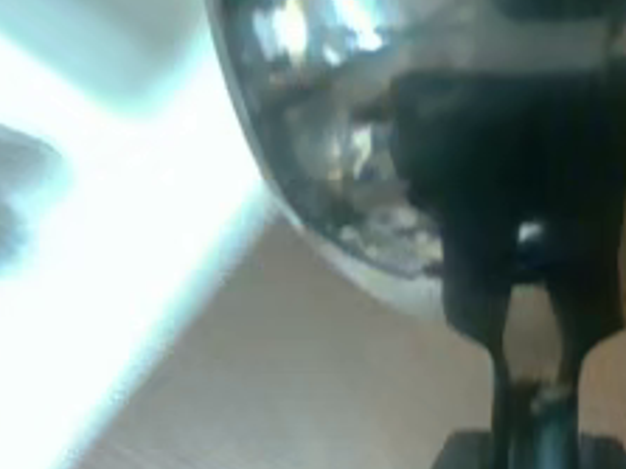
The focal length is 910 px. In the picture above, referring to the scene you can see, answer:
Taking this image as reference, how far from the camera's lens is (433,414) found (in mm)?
249

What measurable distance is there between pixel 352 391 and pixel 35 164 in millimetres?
94

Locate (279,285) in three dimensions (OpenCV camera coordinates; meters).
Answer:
(-0.007, 0.012, 0.237)

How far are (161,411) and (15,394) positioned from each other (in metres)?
0.032

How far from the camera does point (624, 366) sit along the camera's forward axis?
25.2 cm

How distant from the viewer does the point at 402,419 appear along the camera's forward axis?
0.248 meters

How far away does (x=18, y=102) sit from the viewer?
22.0cm

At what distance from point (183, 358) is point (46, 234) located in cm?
4.3

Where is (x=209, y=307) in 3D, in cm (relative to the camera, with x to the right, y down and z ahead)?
(-2.3, 1.7, 23.6)

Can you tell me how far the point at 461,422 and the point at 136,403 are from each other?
83 millimetres

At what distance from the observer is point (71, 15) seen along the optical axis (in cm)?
21.7

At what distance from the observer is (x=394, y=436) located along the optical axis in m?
0.249

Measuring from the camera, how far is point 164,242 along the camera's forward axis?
23.1 centimetres

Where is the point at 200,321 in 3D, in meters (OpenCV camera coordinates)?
(-0.025, 0.021, 0.237)

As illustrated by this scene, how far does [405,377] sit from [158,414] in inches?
2.40

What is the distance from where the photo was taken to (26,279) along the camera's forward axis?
22.9 centimetres

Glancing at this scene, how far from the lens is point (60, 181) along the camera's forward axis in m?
0.225
